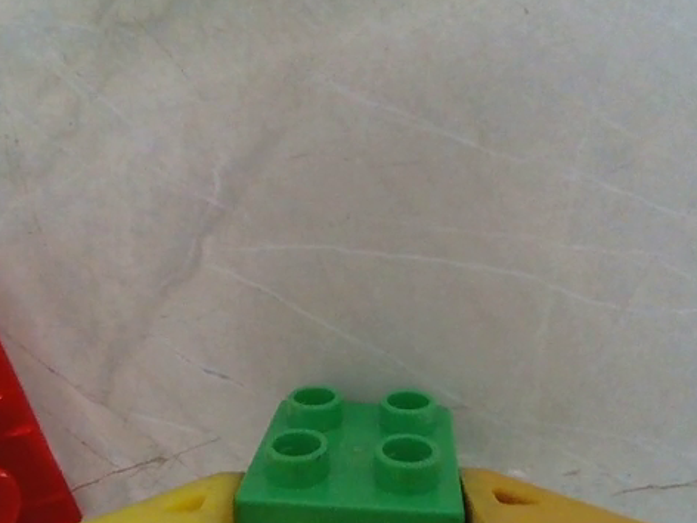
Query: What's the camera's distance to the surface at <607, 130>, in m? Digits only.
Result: 0.092
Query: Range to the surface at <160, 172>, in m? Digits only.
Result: 0.103
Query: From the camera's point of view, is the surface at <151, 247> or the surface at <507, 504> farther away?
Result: surface at <151, 247>
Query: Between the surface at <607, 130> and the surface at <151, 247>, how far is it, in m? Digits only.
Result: 0.080
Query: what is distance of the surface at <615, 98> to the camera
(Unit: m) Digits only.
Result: 0.091
